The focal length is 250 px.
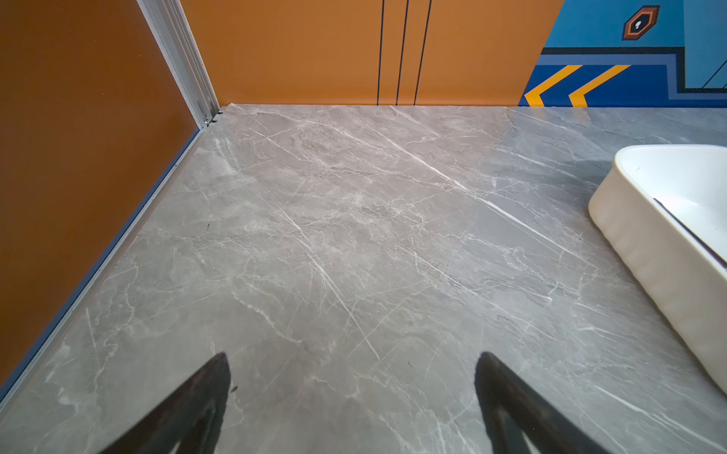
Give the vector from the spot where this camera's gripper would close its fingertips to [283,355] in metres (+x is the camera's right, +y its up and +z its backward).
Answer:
(-0.059, -0.050, -0.114)

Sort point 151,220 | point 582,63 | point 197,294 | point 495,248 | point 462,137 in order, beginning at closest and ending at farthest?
point 197,294 < point 495,248 < point 151,220 < point 462,137 < point 582,63

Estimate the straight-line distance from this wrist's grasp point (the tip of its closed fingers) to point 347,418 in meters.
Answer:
0.119

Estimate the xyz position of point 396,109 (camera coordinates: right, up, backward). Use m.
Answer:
(0.073, 0.192, -0.463)

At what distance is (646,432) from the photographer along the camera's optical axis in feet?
0.578

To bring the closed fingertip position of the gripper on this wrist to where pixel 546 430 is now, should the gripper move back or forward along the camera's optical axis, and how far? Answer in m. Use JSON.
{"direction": "back", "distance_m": 0.030}

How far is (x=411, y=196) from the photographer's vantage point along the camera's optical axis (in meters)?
0.323

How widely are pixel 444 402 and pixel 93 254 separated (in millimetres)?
409

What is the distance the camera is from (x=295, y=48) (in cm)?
44.1

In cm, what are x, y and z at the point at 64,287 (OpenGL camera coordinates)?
(-31.6, -6.5, -27.5)

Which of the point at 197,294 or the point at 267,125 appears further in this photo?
the point at 267,125

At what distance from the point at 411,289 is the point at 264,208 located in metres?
0.194

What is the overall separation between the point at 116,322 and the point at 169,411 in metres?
0.235

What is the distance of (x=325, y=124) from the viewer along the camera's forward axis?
0.432m

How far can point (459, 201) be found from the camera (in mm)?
317

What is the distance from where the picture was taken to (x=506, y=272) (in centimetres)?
25.5

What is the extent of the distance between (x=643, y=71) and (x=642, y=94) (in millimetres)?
46

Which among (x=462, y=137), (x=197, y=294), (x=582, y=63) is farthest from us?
(x=582, y=63)

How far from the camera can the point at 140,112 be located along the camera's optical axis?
0.375 m

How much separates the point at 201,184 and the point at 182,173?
1.59 inches

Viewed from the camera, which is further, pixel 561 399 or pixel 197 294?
pixel 197 294

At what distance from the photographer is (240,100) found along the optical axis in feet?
1.660

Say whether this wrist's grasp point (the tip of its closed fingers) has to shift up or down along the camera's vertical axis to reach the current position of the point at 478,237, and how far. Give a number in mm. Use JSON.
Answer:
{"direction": "up", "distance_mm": 36}

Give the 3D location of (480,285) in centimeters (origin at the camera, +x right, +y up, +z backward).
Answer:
(12.0, -5.6, -24.7)

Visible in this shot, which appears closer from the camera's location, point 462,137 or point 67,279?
point 67,279

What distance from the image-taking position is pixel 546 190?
32.8cm

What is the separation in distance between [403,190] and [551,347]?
0.681 feet
